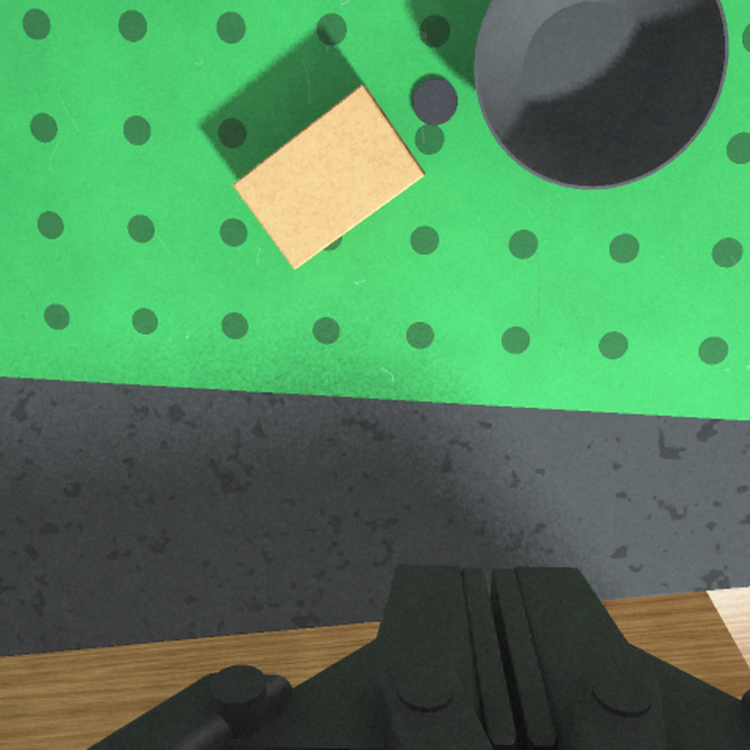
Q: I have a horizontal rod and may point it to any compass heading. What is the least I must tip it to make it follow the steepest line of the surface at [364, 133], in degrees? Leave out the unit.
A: 0
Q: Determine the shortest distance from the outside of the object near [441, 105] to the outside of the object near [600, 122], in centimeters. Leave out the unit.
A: 2.2
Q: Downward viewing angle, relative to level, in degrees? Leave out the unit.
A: 74
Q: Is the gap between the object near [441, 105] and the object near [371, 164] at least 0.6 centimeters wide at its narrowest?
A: yes
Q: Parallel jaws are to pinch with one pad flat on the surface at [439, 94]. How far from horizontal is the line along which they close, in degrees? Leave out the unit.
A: 90
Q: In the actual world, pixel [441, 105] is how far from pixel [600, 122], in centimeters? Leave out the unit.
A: 6.6
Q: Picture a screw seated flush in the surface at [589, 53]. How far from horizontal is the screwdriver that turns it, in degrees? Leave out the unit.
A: 90
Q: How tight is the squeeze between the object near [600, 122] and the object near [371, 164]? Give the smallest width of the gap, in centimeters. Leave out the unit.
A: 3.3
